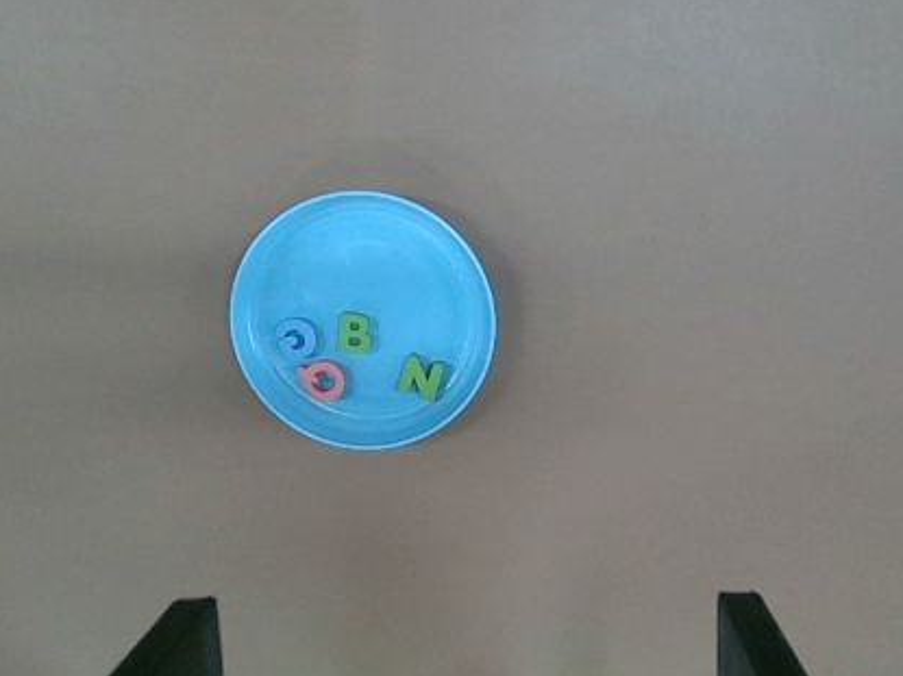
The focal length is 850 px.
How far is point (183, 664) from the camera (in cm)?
13.2
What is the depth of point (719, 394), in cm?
65.6
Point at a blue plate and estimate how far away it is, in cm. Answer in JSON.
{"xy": [362, 305], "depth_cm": 64.3}
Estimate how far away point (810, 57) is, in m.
0.603
